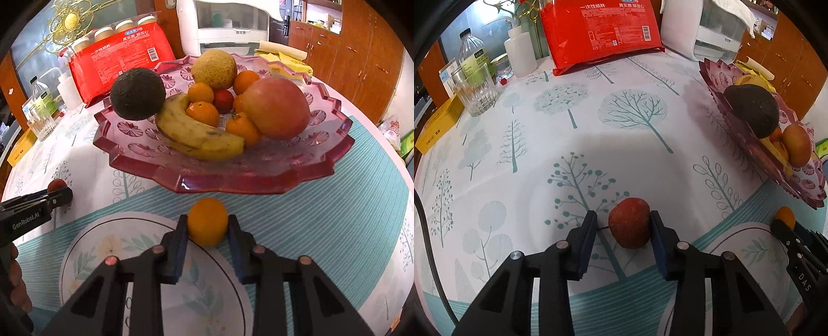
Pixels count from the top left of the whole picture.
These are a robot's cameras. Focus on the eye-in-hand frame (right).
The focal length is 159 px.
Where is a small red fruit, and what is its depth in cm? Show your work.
Location: (630, 222)
Endpoints: (608, 223), (650, 223)
Size in the image = 650 - 608 = 42 px
Actual size ≈ 2.8 cm
Distance from the camera = focal length × actual size / size in the image = 159 × 2.8 / 42 = 10.6 cm
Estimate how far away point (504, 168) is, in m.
0.148
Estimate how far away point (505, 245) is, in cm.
10.9
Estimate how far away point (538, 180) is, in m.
0.143
